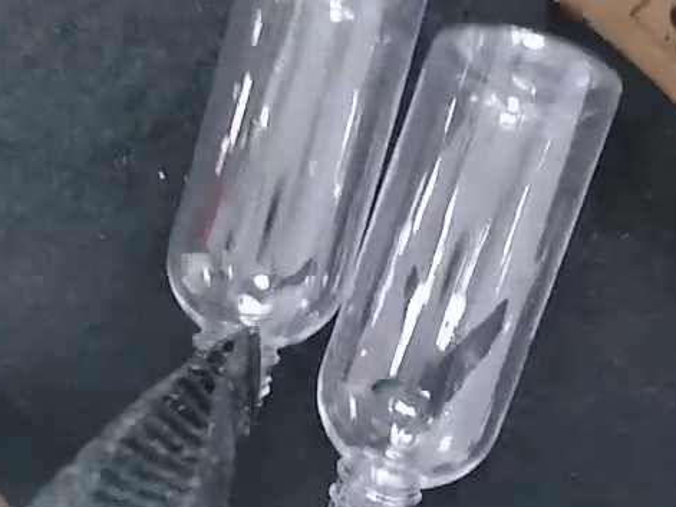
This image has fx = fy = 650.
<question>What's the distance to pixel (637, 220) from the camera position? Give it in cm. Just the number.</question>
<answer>16.8</answer>
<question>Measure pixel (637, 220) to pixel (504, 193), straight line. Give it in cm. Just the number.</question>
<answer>4.8</answer>
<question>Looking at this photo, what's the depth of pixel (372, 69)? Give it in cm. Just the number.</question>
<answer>15.1</answer>
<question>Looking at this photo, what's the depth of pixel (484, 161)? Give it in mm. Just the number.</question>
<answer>142</answer>
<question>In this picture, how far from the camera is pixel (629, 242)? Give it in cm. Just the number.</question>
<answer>16.8</answer>
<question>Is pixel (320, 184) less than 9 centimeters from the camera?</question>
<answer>No.</answer>
